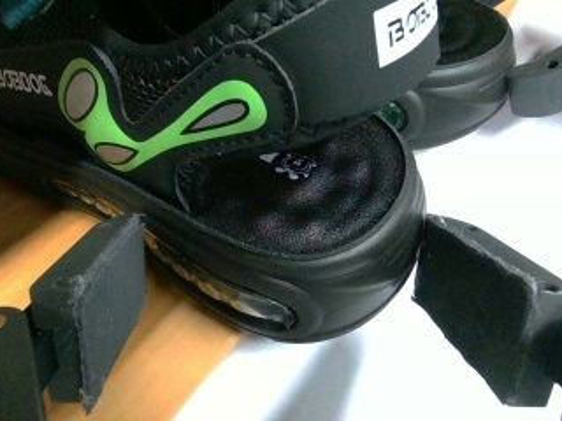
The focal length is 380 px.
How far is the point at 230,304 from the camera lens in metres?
0.102

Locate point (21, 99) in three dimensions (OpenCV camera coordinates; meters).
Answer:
(-0.072, -0.031, 0.100)

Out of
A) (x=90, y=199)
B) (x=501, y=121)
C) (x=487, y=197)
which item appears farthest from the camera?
(x=501, y=121)

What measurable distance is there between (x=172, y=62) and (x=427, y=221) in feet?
0.221

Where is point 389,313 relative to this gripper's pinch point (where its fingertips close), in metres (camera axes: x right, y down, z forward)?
(0.035, 0.026, 0.013)

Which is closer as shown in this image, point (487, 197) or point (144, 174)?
point (144, 174)

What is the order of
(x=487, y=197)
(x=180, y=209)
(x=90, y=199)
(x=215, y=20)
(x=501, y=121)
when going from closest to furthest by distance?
(x=215, y=20) < (x=180, y=209) < (x=90, y=199) < (x=487, y=197) < (x=501, y=121)

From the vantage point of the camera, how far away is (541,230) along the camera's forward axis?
15.2 centimetres

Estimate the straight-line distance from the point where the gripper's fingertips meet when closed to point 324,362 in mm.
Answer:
41

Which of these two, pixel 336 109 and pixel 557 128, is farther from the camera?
pixel 557 128

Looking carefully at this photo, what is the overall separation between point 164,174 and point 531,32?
0.229m

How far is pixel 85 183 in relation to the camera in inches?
4.22

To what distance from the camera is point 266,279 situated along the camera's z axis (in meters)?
0.089

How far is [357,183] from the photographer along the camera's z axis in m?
0.086

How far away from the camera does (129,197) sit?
0.333ft

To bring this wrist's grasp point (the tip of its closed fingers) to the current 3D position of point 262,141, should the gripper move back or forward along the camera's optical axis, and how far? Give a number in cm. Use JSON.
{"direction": "back", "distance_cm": 3.1}

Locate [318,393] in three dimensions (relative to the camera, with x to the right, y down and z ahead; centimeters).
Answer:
(1.1, 5.3, 11.2)

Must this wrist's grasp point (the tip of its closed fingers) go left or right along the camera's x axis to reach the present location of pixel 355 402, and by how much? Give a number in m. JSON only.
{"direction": "right", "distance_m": 0.022}

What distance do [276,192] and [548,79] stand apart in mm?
105

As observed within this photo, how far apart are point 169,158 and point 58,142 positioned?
4.2 cm

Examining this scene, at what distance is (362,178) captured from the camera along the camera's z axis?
0.285 ft

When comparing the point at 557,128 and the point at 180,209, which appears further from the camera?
the point at 557,128

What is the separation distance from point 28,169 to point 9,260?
31 millimetres

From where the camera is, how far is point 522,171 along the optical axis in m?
0.167

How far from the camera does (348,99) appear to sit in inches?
3.01

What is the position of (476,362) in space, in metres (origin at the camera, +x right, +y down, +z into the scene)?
(0.039, 0.030, 0.080)

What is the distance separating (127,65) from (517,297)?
0.090 metres
